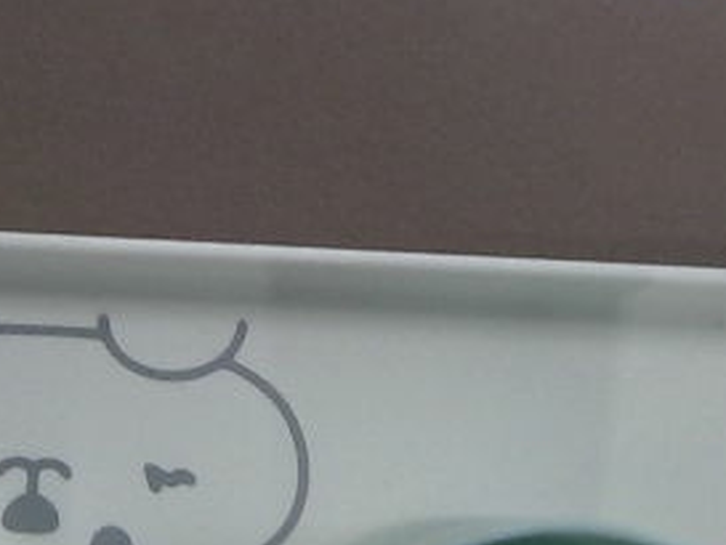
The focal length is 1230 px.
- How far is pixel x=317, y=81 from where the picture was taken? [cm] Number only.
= 24.4
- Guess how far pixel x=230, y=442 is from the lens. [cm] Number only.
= 23.6
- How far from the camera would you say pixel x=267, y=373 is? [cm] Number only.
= 23.7
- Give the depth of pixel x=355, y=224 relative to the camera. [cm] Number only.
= 24.3
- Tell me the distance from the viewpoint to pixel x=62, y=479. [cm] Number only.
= 23.0
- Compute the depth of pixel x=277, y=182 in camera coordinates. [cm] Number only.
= 24.1
